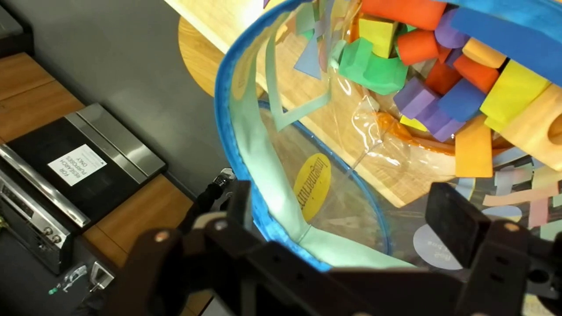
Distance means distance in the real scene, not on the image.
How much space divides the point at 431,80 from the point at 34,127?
2659mm

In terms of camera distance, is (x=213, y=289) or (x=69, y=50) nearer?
(x=213, y=289)

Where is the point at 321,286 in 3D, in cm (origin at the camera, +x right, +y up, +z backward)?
(1.0, -3.1, -7.8)

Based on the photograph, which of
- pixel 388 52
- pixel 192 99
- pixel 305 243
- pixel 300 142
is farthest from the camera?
pixel 192 99

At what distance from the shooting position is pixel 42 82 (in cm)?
249.2

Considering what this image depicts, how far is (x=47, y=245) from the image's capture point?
6.580 ft

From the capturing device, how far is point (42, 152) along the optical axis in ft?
6.923

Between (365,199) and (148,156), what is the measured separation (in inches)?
88.62

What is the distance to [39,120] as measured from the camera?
2299 millimetres

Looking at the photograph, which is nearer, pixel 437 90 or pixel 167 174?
pixel 437 90

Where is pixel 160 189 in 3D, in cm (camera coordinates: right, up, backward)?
(-89.1, -22.7, -237.2)

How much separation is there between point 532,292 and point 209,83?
1.007m

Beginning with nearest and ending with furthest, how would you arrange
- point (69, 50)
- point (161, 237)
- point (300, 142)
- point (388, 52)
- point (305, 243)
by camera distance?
point (161, 237)
point (305, 243)
point (388, 52)
point (300, 142)
point (69, 50)

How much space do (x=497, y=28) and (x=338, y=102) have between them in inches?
9.62

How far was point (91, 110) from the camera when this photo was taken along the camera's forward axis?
2.470m

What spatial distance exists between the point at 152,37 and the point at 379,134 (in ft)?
6.252

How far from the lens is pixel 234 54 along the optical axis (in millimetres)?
206

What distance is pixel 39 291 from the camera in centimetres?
217.3

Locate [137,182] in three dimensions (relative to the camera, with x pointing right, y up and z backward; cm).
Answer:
(-102.3, -17.3, -229.2)

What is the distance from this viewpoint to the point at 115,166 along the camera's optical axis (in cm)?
228.6

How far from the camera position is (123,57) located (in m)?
2.195

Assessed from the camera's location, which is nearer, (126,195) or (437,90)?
(437,90)

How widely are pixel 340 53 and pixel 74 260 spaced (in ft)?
7.680
